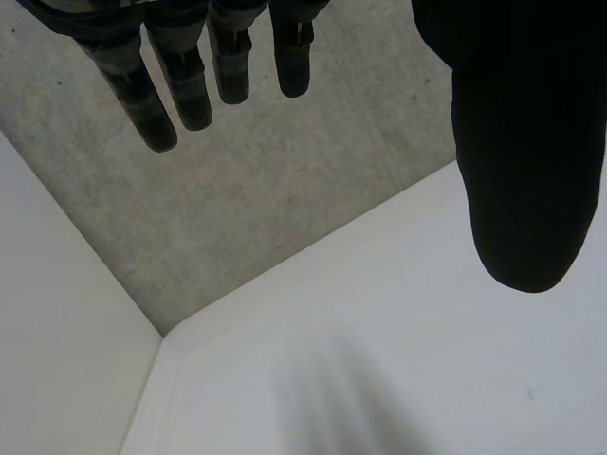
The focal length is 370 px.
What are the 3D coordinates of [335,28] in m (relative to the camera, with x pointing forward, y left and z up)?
(0.667, -0.056, 0.364)

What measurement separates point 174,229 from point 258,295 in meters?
0.21

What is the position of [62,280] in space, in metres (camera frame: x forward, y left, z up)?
(0.549, 0.360, -0.074)

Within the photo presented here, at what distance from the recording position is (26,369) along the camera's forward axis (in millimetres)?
406

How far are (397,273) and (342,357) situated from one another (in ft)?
0.47

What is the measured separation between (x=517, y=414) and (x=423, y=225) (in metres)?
0.35

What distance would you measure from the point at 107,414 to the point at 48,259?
24.4cm

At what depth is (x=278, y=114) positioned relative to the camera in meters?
0.69

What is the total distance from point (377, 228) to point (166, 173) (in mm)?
392

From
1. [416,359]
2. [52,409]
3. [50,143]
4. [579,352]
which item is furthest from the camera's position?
[50,143]

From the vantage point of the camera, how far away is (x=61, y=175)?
65.0 cm

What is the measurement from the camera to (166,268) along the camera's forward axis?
28.34 inches

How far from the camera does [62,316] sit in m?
0.51

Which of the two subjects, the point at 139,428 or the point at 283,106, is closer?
the point at 139,428

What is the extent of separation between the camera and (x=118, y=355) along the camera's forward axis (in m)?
0.57

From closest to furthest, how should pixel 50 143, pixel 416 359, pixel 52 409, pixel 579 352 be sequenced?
pixel 579 352, pixel 416 359, pixel 52 409, pixel 50 143

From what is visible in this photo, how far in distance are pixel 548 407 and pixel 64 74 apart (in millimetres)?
769

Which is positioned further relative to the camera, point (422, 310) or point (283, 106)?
point (283, 106)

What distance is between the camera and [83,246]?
0.66 metres

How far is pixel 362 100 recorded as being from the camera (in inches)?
27.77

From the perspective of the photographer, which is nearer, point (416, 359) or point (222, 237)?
point (416, 359)

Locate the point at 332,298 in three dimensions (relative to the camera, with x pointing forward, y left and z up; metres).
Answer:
(0.512, -0.038, -0.093)

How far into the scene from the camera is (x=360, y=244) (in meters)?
0.62
